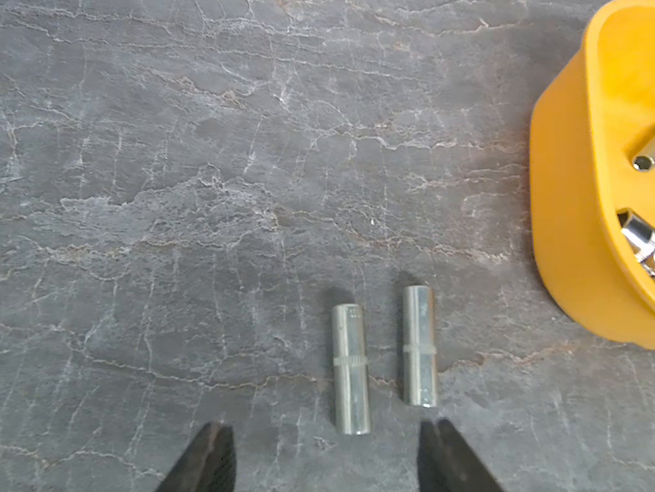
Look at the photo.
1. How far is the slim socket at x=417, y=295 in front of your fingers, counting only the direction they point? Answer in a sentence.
Counting only the direction the gripper points, the slim socket at x=417, y=295 is ahead of the jaw tips by 0.095 metres.
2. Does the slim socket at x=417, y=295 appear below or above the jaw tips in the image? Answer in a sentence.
The slim socket at x=417, y=295 appears above the jaw tips in the image.
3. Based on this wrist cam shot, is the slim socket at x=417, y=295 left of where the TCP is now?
no
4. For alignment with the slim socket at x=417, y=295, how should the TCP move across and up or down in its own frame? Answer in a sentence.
To line the gripper up with the slim socket at x=417, y=295 in its own frame, it should move 0.042 metres right and 0.040 metres down.
